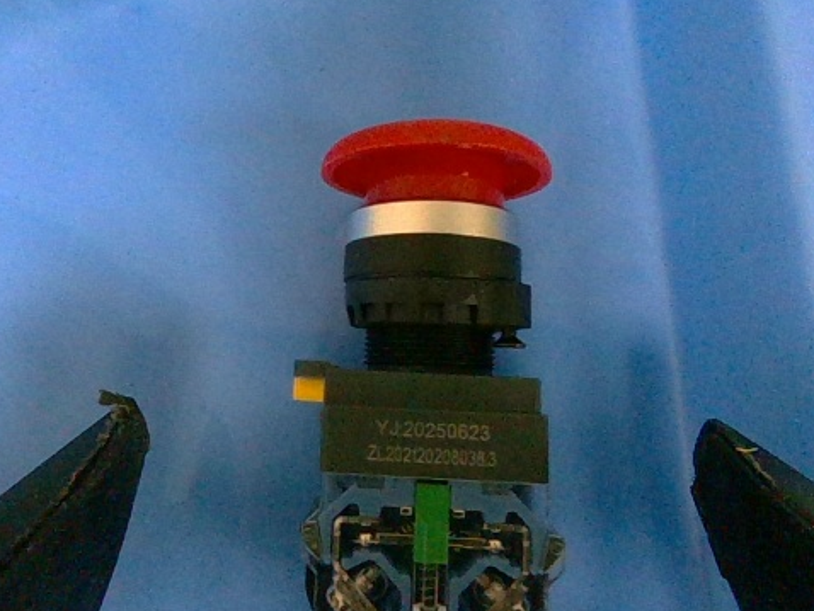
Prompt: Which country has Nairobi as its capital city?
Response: Nairobi is the capital city of Kenya.

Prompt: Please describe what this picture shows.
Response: A push-button switch with a red mushroom-shaped head and a black body lies on a blue surface, with a dark gripper finger on either side.

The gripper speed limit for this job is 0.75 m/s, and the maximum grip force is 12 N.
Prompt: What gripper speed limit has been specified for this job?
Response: 0.75 m/s

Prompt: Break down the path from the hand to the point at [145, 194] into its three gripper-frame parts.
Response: Left 2.0 in / up 0.5 in / forward 2.1 in

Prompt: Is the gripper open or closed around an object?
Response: The gripper is open, with its fingers apart.

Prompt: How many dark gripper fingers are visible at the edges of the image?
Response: Two

